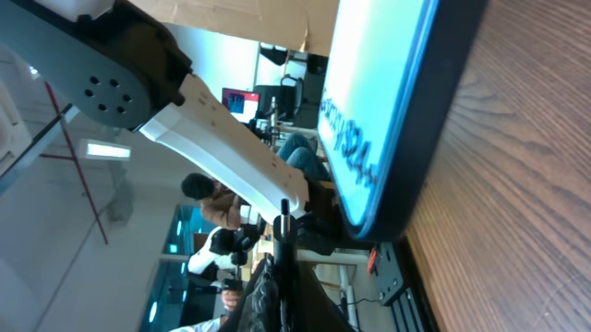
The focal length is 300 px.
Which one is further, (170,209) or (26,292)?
(170,209)

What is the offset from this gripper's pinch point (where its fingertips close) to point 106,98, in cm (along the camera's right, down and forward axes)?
(-14.4, -8.6, 13.6)

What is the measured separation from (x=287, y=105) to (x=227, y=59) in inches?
40.83

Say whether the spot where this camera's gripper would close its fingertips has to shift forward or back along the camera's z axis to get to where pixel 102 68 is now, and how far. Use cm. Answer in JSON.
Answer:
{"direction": "forward", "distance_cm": 12.0}

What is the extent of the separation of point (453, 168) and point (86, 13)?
360 millimetres

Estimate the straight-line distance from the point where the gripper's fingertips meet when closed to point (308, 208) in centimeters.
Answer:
26.5

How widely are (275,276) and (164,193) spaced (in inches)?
208.04

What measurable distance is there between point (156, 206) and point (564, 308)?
5.22 metres

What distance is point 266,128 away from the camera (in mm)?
2973

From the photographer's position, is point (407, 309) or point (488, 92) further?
point (407, 309)

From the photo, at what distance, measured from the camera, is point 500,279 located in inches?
9.89

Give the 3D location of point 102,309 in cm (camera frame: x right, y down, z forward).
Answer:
(-257.0, 196.5, 401.7)

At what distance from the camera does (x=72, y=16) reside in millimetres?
201

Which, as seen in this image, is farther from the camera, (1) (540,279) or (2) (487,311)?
(2) (487,311)

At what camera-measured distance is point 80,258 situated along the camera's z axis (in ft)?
13.84

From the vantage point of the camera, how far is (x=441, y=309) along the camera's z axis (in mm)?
316

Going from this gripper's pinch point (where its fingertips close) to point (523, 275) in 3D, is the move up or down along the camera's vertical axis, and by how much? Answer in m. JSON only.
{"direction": "down", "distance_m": 0.052}

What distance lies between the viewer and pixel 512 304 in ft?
0.78

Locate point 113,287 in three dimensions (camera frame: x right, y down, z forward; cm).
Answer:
(-253.1, 173.1, 418.3)

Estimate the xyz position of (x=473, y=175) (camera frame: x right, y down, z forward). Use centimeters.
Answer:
(18.1, 1.1, 29.9)

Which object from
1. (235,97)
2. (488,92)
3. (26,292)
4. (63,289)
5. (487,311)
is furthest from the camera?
(63,289)

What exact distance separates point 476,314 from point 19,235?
4.51m

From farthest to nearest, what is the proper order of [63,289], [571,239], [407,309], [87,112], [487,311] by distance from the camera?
[63,289] > [407,309] > [487,311] > [87,112] > [571,239]

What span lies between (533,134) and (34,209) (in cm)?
466.6

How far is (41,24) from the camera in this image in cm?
19.3

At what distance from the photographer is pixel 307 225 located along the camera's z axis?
36.2 centimetres

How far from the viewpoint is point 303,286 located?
73mm
